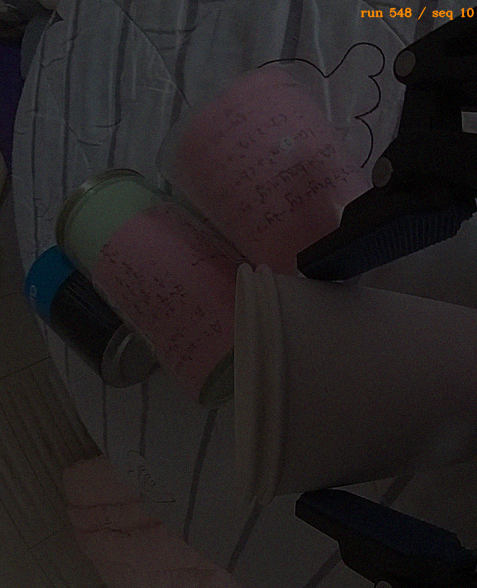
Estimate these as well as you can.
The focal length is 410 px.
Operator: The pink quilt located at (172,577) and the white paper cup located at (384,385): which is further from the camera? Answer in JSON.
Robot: {"estimate": "pink quilt"}
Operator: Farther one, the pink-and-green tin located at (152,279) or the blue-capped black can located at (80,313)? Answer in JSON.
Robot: {"estimate": "blue-capped black can"}
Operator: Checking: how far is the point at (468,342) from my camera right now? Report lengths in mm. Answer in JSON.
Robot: {"estimate_mm": 105}
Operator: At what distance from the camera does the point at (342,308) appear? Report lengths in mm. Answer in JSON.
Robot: {"estimate_mm": 101}
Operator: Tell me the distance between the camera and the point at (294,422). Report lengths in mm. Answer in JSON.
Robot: {"estimate_mm": 85}
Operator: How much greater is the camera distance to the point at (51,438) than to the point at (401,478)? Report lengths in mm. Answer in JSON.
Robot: {"estimate_mm": 1548}
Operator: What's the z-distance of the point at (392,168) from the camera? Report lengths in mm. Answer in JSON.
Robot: {"estimate_mm": 79}
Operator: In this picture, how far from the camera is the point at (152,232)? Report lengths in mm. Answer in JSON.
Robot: {"estimate_mm": 191}
